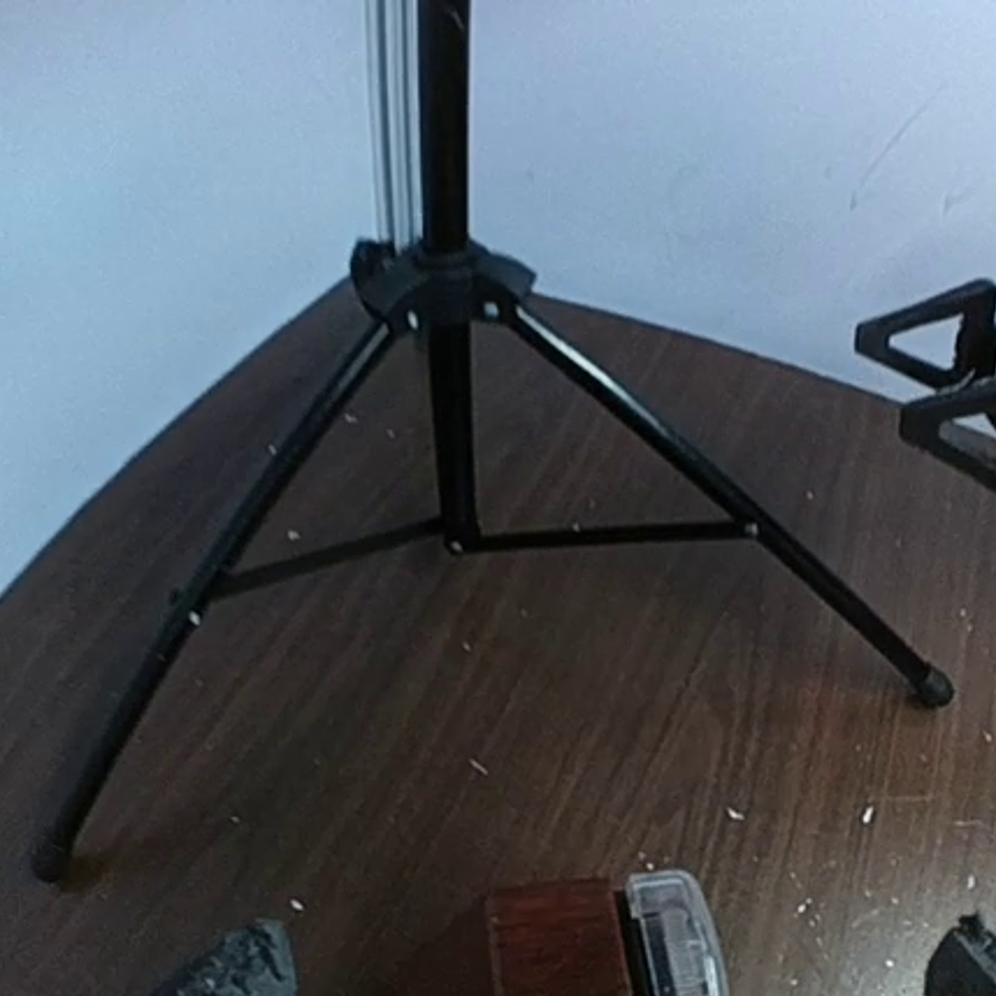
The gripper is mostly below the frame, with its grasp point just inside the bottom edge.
> What's the range from the camera to the black tripod music stand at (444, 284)?
Roughly 28.2 centimeters
> In order to align with the black tripod music stand, should the arm translate left or right?
Left
